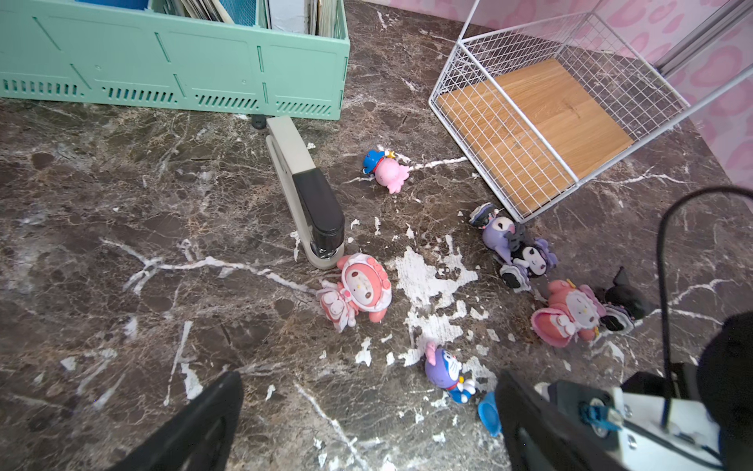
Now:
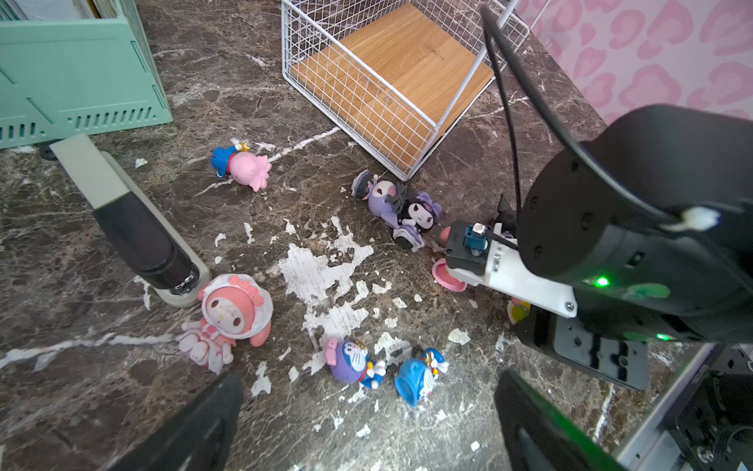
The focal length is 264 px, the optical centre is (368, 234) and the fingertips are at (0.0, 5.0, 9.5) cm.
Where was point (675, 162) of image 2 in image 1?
out of view
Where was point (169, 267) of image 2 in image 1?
[337, 233]
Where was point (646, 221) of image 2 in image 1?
out of view
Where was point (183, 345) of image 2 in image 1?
[326, 298]
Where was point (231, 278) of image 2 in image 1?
[368, 259]
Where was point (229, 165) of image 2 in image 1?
[377, 166]
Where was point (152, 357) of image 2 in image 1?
[291, 299]
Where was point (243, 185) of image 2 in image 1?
[380, 185]
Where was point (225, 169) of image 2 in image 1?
[372, 169]
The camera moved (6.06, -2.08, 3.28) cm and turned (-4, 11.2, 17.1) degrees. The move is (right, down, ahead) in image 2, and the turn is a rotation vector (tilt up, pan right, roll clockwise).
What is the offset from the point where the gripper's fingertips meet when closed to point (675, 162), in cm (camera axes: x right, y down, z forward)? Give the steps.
In image 1: out of view, so can't triangulate
Depth ≈ 8.0 cm
Right of the camera ≈ 9.4 cm
Down from the camera ≈ -2.0 cm
Offset = (right, down, depth) − fingertips = (9.4, -2.0, 8.0) − (0.0, 5.0, 9.5) = (9.4, -7.0, -1.5) cm
Is that point where the fingertips would close? no
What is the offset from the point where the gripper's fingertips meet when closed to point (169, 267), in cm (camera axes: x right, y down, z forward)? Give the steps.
In image 1: (337, 233)
Lens distortion: small
With the camera's turn undone = (337, 233) rotated by (4, -11.2, -17.1) degrees = (282, 232)
Parallax in x = 282 − 169 = 113 px
Pixels from centre = 282 − 368 = -86 px
Depth = (focal length × move right − pixels from centre × move ahead) / parallax = (264 × 6.06 − (-86) × 3.28) / 113 = (1599.84 − (-282.08)) / 113 = 1881.92 / 113 = 16.7 cm
Right of the camera ≈ -12.6 cm
Down from the camera ≈ 1.9 cm
Offset = (right, down, depth) − fingertips = (-12.6, 1.9, 16.7) − (0.0, 5.0, 9.5) = (-12.6, -3.1, 7.2) cm
Is that point where the fingertips would close? no
